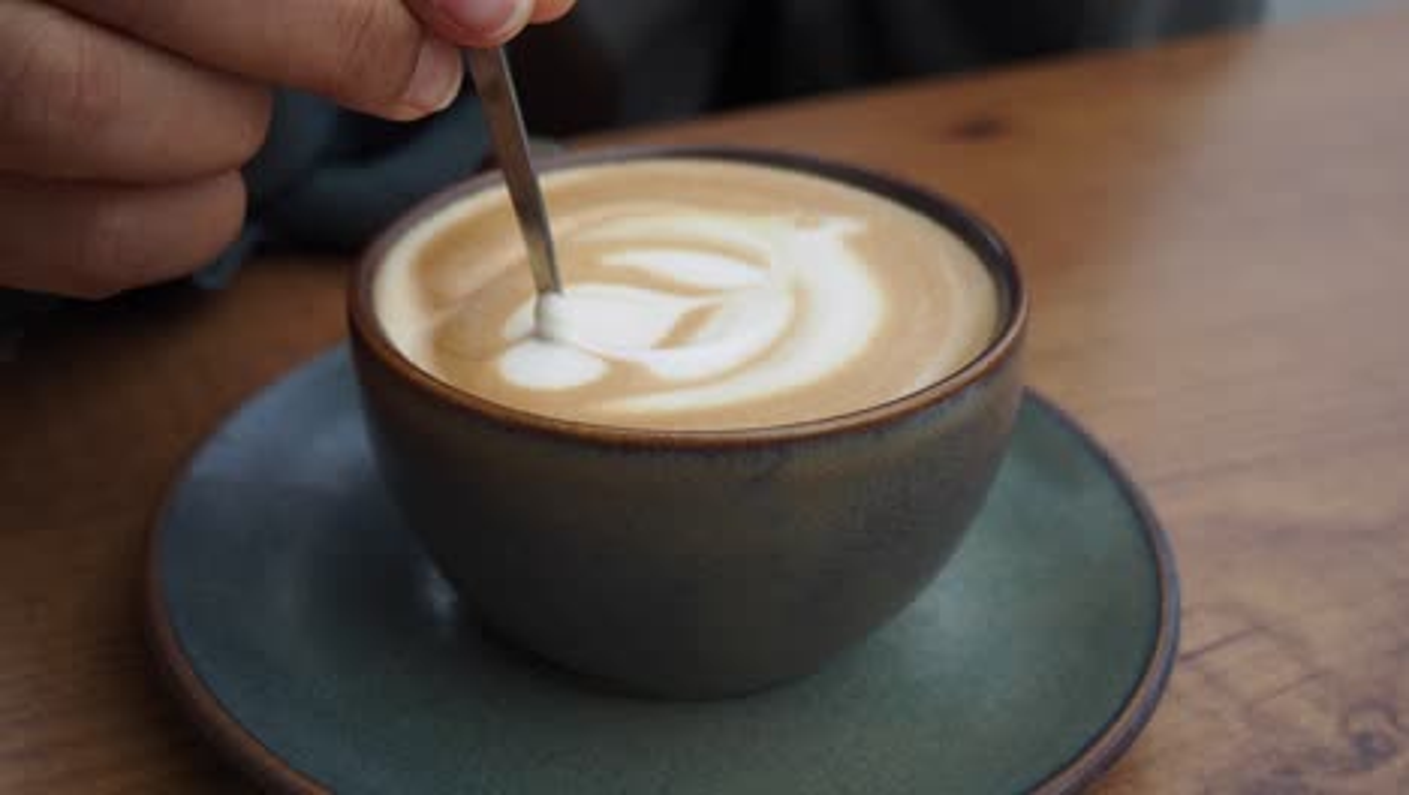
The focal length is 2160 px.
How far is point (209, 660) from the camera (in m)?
0.328
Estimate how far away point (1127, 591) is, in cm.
35.0
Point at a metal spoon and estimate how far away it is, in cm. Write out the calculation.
Pixel: (516, 164)
Edges: (483, 49), (552, 290)
Size in the image = √((552 - 483)² + (290 - 49)²) = 251 px
Actual size ≈ 4.0 cm
Distance = focal length × actual size / size in the image = 2160 × 4.0 / 251 = 34.4 cm
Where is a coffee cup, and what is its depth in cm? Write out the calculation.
Pixel: (687, 456)
Edges: (368, 426), (1019, 389)
Size in the image = √((1019 - 368)² + (426 - 389)²) = 652 px
Actual size ≈ 9.7 cm
Distance = focal length × actual size / size in the image = 2160 × 9.7 / 652 = 32.1 cm
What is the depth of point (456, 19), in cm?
32.6
